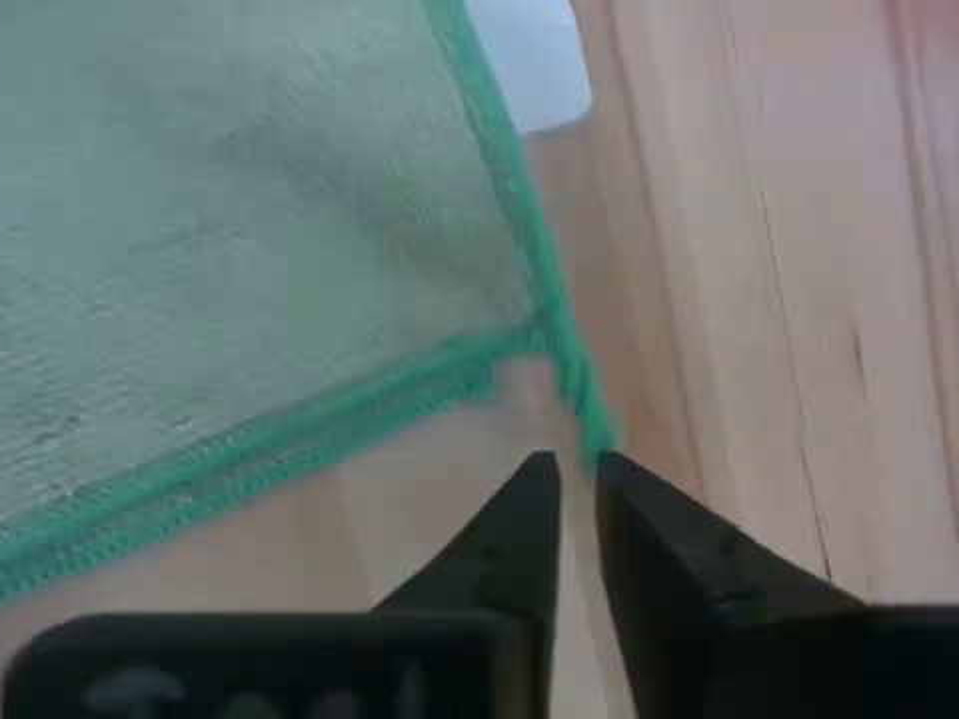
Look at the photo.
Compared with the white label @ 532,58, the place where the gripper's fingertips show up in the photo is lower.
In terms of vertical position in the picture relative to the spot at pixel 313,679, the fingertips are further up.
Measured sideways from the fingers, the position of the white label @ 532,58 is 0.3 in to the left.
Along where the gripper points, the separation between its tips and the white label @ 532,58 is 2.1 in.
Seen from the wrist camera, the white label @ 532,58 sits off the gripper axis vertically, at 2.7 in up.
